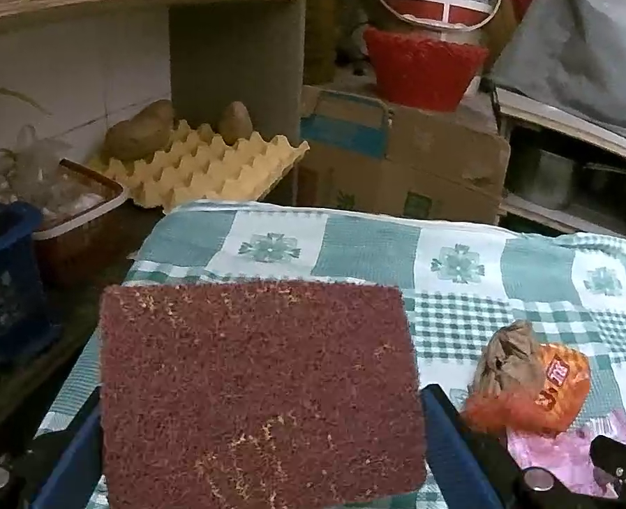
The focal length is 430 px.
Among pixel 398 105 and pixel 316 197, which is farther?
pixel 316 197

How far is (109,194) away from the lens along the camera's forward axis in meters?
0.41

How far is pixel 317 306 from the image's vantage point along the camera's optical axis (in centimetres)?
11.2

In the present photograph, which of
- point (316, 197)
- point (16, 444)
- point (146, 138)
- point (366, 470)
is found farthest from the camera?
point (316, 197)

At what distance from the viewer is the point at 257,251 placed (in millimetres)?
350

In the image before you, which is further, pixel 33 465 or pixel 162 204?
pixel 162 204

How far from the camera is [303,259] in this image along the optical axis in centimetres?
34.4

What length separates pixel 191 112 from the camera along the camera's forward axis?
77.9 centimetres

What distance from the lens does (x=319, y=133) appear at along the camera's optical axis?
0.73 metres

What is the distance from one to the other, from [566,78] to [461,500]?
96.3 cm

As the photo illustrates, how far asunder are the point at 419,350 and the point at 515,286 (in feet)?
0.42

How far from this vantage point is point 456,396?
0.24m

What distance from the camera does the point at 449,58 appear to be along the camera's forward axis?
0.66 m

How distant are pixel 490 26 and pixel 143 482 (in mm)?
1058

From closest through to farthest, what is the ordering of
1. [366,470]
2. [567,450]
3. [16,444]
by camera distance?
1. [366,470]
2. [567,450]
3. [16,444]

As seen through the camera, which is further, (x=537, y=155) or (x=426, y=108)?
(x=537, y=155)

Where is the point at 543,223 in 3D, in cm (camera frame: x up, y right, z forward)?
(6.8, 47.4, 79.2)

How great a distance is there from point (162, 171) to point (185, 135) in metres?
0.16

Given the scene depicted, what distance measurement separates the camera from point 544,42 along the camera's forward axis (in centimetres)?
76.3

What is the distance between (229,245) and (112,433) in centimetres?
27.4

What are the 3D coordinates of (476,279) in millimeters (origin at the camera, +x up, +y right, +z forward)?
(-19, 137, 342)

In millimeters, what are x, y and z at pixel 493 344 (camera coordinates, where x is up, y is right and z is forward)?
(-50, 104, 229)

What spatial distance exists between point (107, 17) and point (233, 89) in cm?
26.0
